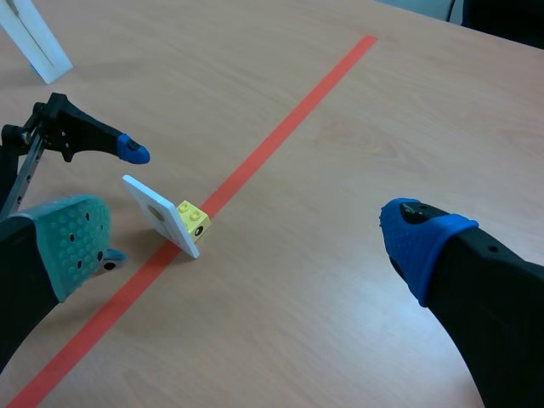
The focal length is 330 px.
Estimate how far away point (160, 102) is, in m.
0.443
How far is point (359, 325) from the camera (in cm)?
28.8
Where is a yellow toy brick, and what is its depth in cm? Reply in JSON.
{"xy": [195, 220], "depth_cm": 32.5}
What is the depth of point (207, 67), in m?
0.479
